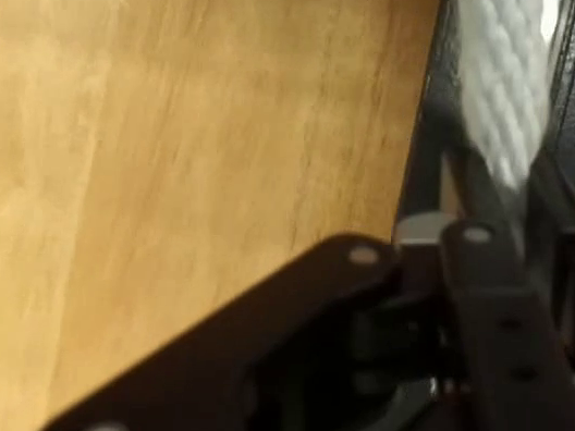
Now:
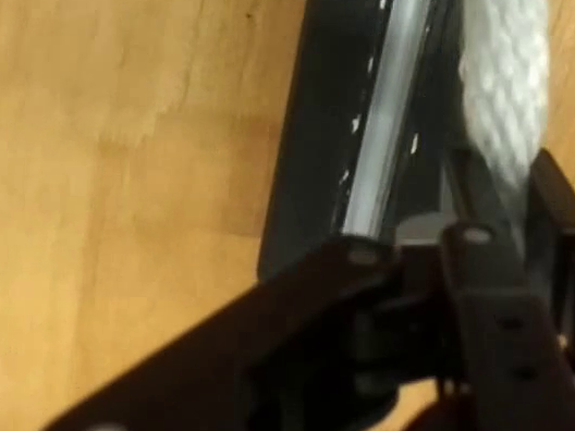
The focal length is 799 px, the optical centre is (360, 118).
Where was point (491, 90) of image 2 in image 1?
moved
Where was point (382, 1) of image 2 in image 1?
hidden
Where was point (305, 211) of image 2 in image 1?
out of view
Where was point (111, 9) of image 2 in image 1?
[208, 249]
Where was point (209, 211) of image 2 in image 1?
out of view
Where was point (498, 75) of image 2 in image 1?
moved
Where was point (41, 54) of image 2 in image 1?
[142, 289]
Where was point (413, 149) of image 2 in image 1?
hidden
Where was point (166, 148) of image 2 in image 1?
hidden
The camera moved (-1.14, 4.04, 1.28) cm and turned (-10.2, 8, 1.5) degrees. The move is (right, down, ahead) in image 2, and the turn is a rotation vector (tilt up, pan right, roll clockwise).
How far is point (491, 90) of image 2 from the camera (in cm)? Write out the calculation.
Same point in image 1: it moved, so can't triangulate
Estimated depth ≈ 16.5 cm
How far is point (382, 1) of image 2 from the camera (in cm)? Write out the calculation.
Same point in image 1: hidden, so can't triangulate
Estimated depth ≈ 26.5 cm
